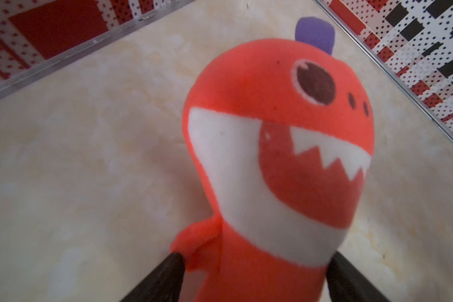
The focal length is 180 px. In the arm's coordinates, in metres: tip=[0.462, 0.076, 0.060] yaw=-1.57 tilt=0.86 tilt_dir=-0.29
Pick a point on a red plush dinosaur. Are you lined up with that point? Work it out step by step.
Red plush dinosaur: pixel (271, 139)
Where the gripper would land if it went straight down: (233, 251)
Error right in the picture ≈ -0.005 m (as if seen from straight overhead; perspective puts the point's pixel right of the landing spot)
Error up in the picture ≈ 0.047 m
Picture right, in the arm's axes = (cos(yaw), sin(yaw)) = (cos(-1.57), sin(-1.57)) = (0.001, -1.000)
Picture up, in the arm's axes = (-sin(yaw), cos(yaw)) = (1.000, 0.001)
Move = error right * picture right + error up * picture up = -0.005 * (0.001, -1.000) + 0.047 * (1.000, 0.001) = (0.047, 0.005) m
New position = tip + move = (0.462, 0.076) + (0.047, 0.005) = (0.509, 0.081) m
Distance to move = sqrt(0.047^2 + 0.005^2) = 0.047 m
Lined up (within 0.02 m)? 0.047 >= 0.02, so no
